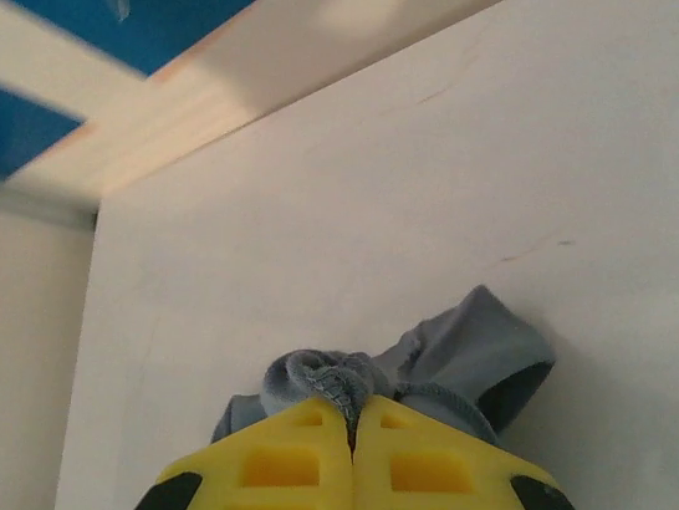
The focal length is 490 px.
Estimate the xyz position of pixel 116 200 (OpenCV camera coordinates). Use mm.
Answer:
(-350, -85, 768)

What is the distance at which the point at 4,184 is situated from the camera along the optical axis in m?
0.734

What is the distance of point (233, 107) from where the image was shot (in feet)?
1.863

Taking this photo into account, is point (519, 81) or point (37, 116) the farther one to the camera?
point (37, 116)

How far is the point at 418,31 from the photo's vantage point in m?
0.455

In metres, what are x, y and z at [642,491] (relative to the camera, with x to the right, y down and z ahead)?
(0.175, 0.137, 0.279)

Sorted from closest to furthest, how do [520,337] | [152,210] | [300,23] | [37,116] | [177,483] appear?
[177,483], [520,337], [300,23], [37,116], [152,210]

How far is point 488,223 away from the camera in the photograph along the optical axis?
375 millimetres

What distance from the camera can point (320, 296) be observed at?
1.521ft

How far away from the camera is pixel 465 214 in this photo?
15.29 inches

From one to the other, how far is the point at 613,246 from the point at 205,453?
12.54 inches

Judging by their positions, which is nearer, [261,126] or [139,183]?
[261,126]

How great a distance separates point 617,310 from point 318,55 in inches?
14.02

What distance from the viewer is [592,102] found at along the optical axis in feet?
1.133

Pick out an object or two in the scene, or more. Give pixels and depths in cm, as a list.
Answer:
- t-shirt (469,351): 32.6 cm

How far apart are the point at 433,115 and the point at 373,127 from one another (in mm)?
65

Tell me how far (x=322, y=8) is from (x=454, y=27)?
12.0 centimetres

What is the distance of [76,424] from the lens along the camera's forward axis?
2.259ft
